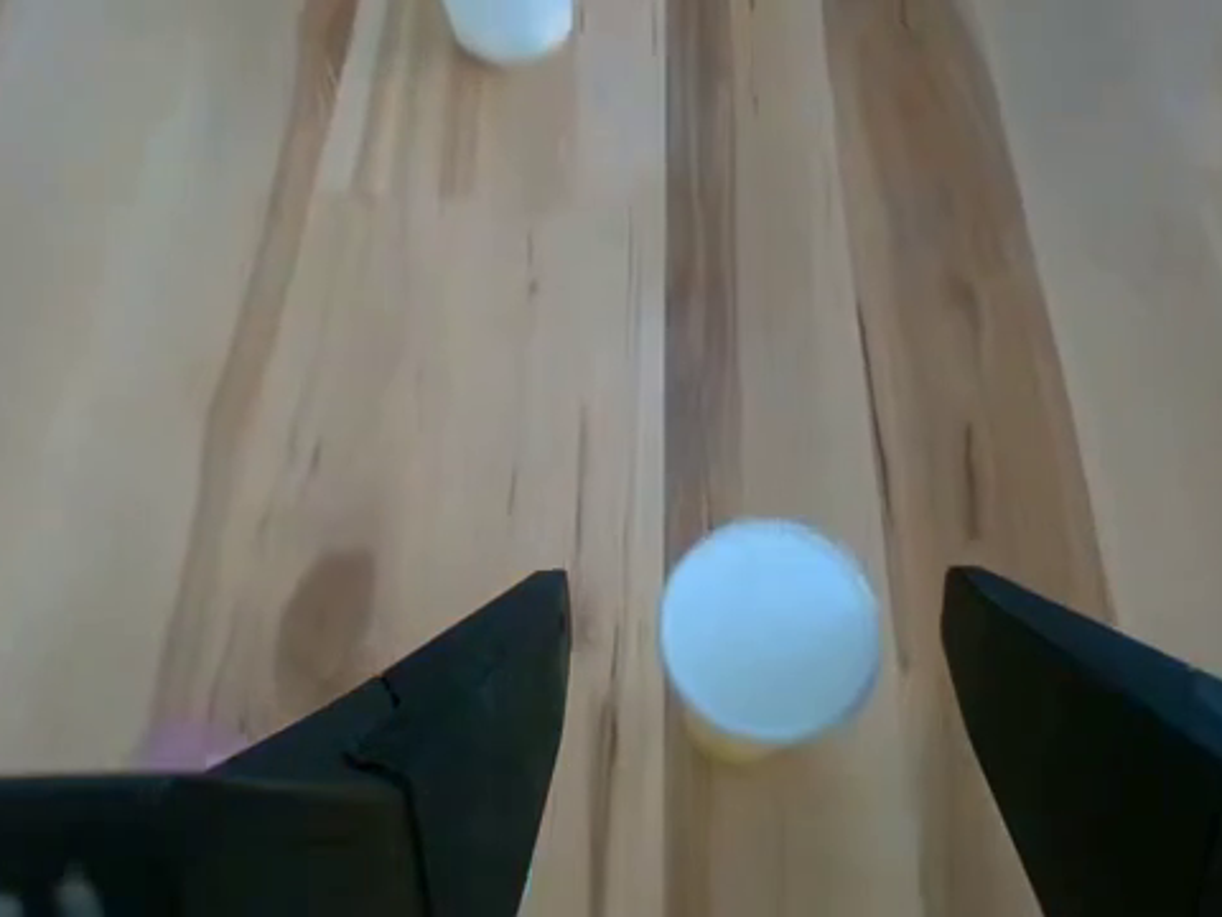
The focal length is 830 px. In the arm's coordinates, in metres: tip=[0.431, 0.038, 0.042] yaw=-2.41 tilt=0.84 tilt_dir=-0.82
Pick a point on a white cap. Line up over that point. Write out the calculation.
White cap: pixel (770, 635)
Where the gripper would land: (770, 598)
Offset right in the image ≈ -0.001 m
Offset up in the image ≈ -0.009 m
Image right, in the arm's axes = (cos(yaw), sin(yaw)) = (cos(-2.41), sin(-2.41)) = (-0.744, -0.668)
Image up, in the arm's axes = (-sin(yaw), cos(yaw)) = (0.668, -0.744)
Move = offset right * image right + offset up * image up = -0.001 * (-0.744, -0.668) + (-0.009) * (0.668, -0.744) = (-0.005, 0.007) m
Target = tip + move = (0.431, 0.038) + (-0.005, 0.007) = (0.426, 0.045) m
Distance to move = sqrt((-0.005)^2 + 0.007^2) = 0.009 m
Already lined up (within 0.02 m)? 0.009 < 0.02, so yes
